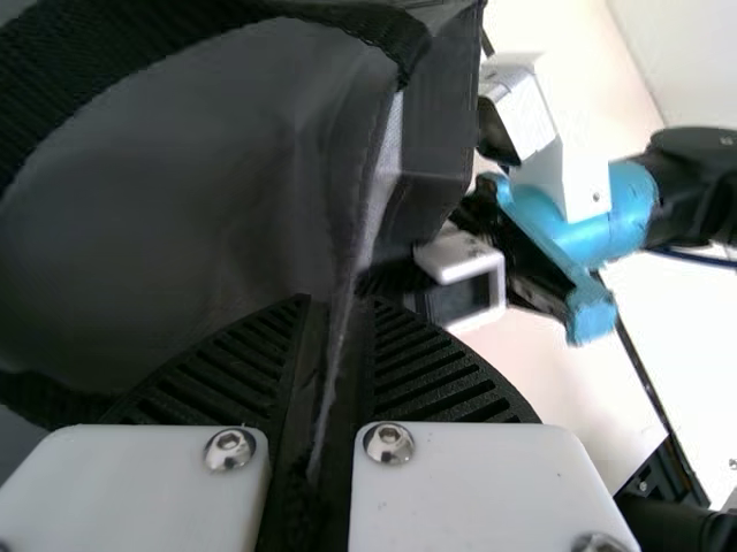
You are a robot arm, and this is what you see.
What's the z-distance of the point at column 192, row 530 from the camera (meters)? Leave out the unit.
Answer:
0.058
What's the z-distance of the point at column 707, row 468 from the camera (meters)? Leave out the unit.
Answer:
0.525
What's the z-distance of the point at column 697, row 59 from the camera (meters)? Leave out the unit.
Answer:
0.619
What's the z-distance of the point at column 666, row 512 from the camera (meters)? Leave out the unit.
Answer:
0.404
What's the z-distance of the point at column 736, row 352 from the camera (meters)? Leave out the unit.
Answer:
0.617
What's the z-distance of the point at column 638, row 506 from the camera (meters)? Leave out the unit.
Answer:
0.427
